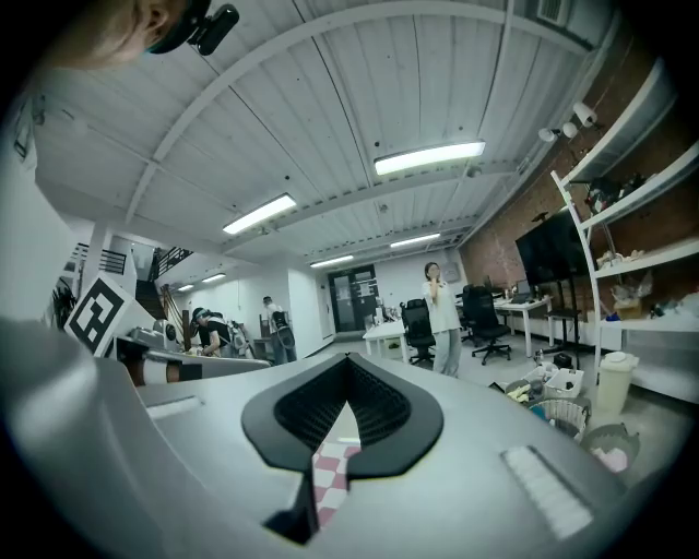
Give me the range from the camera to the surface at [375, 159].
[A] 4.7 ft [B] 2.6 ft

A

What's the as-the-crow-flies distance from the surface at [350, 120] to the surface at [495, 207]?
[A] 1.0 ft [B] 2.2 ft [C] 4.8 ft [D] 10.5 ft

D

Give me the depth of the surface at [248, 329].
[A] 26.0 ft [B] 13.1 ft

B

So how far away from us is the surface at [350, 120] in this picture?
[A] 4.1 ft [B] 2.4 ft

A

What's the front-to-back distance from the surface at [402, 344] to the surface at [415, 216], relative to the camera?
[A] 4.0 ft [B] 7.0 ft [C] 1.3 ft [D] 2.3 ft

A

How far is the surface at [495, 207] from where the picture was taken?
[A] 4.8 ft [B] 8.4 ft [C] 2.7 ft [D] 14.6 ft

B

